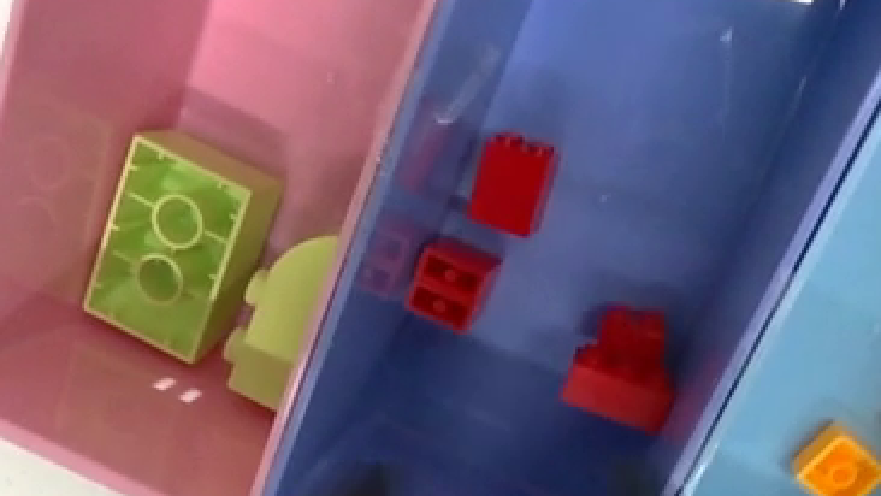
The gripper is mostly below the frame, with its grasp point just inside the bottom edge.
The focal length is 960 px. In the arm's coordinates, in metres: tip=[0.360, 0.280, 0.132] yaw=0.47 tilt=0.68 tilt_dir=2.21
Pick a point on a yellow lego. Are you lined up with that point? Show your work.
Yellow lego: at (836, 468)
Spot straight below the gripper: (564, 354)
Error right in the image ≈ 0.068 m
Error up in the image ≈ -0.027 m
Image right, in the arm's axes = (cos(yaw), sin(yaw)) = (cos(0.47), sin(0.47)) = (0.892, 0.453)
Image up, in the arm's axes = (-sin(yaw), cos(yaw)) = (-0.453, 0.892)
Move = error right · image right + error up · image up = 0.068 · (0.892, 0.453) + (-0.027) · (-0.453, 0.892) = (0.073, 0.007) m
Goal = tip + move = (0.360, 0.280) + (0.073, 0.007) = (0.433, 0.287) m
Length of the move = √(0.073² + 0.007²) = 0.073 m
Lined up (within 0.02 m)? 0.073 ≥ 0.02, so no
